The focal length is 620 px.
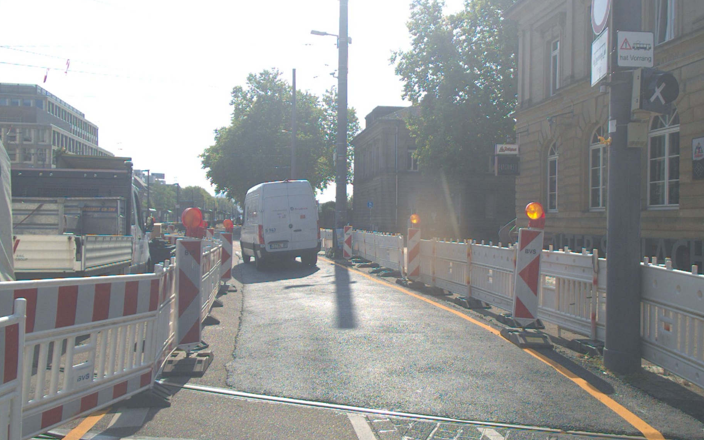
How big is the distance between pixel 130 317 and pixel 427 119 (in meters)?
47.6

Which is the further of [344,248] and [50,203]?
[344,248]

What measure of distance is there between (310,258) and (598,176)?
10131 mm

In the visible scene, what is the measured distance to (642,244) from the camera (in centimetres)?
1701

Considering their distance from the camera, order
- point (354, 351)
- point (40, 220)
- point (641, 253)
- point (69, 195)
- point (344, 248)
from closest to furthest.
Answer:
point (354, 351) < point (40, 220) < point (69, 195) < point (641, 253) < point (344, 248)

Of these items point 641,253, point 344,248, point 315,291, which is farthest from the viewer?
point 344,248

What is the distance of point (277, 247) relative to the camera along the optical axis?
61.2 feet

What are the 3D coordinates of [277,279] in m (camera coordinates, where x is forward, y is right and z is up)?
(16.43, -1.98, -1.50)

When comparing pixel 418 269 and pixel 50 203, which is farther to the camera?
pixel 418 269

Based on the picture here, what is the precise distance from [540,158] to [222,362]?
21.1m

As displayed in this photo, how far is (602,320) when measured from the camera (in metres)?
7.04

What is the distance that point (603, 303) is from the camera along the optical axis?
6.90 meters

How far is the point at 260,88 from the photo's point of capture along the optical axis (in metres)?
73.5

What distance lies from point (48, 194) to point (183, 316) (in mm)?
5167

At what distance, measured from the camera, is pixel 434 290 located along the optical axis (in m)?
12.6

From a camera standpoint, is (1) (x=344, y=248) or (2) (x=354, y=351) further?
(1) (x=344, y=248)

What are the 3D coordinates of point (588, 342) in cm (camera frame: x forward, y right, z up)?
(696, 267, -131)

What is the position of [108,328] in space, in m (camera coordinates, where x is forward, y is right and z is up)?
(4.42, -1.72, -0.73)

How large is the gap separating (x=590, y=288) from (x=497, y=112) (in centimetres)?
3656

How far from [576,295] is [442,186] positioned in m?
47.7

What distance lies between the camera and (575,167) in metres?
21.3

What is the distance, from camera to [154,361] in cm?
506

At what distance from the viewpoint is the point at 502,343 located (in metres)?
7.13
